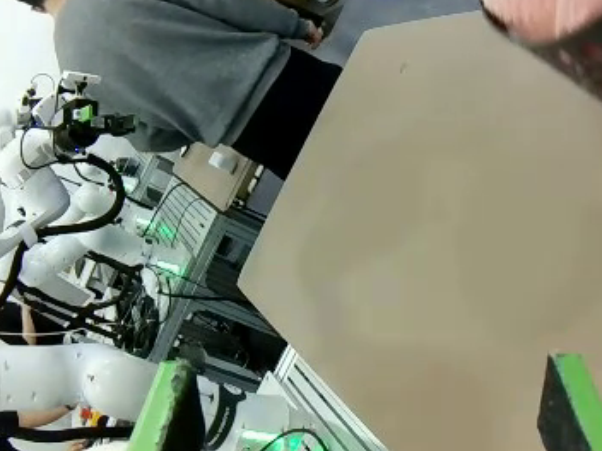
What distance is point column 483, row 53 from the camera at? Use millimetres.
826
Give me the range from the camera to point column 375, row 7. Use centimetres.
356.8
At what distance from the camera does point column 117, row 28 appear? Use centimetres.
148.4
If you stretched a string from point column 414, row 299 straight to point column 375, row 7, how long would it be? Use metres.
3.175
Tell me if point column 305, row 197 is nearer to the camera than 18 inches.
No
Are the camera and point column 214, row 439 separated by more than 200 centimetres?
No
